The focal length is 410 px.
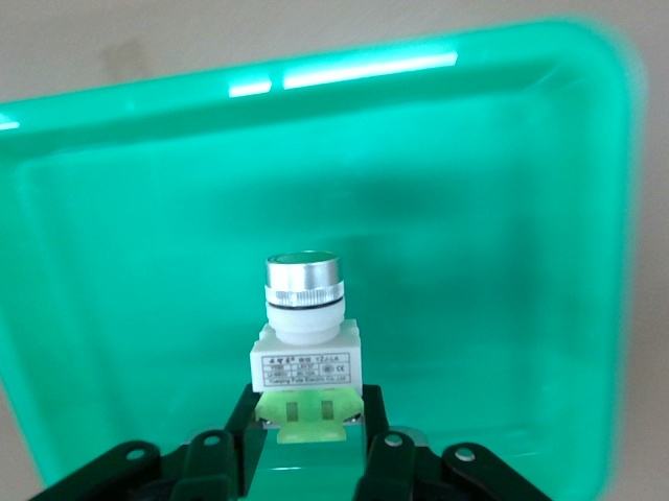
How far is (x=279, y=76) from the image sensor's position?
168 millimetres

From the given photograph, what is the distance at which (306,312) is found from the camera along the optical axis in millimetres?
135

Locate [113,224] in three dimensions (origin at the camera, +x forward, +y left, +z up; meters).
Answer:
(0.228, 0.127, 0.017)

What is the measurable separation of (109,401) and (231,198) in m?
0.165

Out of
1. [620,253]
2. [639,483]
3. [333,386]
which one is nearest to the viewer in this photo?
[333,386]

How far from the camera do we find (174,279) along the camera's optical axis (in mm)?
236

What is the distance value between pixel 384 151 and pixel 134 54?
0.135 m

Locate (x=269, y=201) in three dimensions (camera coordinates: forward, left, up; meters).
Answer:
(0.219, 0.037, 0.029)

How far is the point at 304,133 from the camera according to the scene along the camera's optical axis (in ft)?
0.677

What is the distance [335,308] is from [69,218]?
180 mm

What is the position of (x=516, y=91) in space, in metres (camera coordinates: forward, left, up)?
(0.186, -0.083, 0.076)

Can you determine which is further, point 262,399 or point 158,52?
point 158,52

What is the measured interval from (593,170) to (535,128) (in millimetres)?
35

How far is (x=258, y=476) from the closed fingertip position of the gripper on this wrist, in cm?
14.9

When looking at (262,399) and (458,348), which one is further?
(458,348)

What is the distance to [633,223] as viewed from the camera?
210 mm

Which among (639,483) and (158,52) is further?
(639,483)

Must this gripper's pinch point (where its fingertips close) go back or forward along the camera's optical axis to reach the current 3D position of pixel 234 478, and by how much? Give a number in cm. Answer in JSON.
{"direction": "back", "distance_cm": 5.3}

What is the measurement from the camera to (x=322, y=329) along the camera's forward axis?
5.41 inches

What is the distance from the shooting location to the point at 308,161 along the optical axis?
0.692ft

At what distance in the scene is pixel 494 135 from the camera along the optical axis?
0.201 meters

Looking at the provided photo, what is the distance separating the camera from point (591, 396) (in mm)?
211

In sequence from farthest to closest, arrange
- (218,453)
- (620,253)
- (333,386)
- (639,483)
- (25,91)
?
1. (639,483)
2. (25,91)
3. (620,253)
4. (333,386)
5. (218,453)

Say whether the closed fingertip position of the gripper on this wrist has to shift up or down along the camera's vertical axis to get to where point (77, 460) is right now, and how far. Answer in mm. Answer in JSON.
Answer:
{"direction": "down", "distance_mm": 68}

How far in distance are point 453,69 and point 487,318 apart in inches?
5.31

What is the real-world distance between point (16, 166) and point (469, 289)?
25.3 cm

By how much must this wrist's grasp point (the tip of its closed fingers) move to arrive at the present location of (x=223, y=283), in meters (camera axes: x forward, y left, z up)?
(0.071, 0.056, 0.046)
